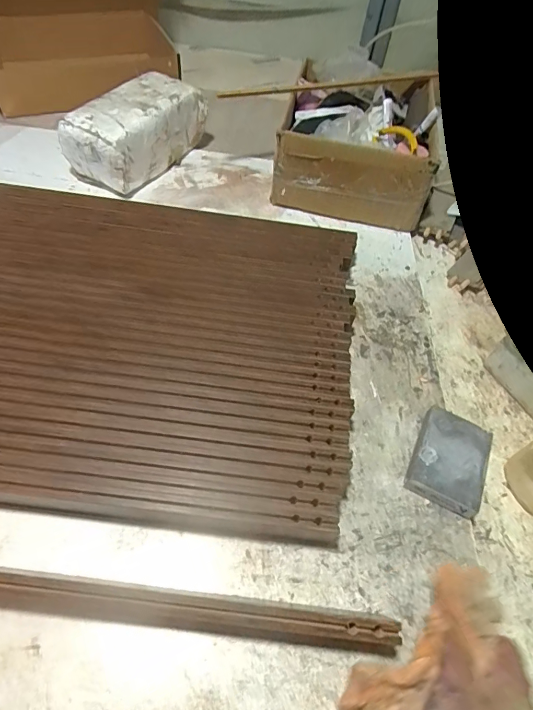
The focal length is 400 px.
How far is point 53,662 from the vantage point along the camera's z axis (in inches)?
12.21

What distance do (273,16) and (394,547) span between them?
1271 millimetres

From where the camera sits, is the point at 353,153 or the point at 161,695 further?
the point at 353,153

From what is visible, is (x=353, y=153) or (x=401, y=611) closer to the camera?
(x=401, y=611)

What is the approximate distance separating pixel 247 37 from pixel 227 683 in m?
1.358

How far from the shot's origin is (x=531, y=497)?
16.60 inches

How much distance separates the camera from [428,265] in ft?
2.178

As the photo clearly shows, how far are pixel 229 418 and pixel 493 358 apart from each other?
0.362m

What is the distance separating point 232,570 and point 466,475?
0.815 feet

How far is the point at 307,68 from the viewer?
74.0 centimetres

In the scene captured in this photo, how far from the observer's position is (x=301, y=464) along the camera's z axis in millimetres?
379

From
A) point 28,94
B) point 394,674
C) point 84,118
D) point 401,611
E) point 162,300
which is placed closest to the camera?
point 394,674

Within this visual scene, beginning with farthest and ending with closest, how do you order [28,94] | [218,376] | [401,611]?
1. [28,94]
2. [218,376]
3. [401,611]

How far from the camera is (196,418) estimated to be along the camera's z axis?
1.302ft

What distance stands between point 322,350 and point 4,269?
399mm

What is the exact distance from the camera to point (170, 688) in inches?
12.06

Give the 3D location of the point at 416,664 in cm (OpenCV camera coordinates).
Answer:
(10.7, 22.3, 29.0)

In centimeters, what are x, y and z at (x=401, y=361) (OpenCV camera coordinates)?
(17.3, 0.8, 52.0)

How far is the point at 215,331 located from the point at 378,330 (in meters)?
0.226

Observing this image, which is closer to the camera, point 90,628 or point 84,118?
point 90,628

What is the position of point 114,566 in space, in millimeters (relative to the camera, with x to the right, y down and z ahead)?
(-134, 187, 357)

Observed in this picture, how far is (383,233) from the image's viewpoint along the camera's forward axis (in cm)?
68.1

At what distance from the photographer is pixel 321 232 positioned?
0.588 m
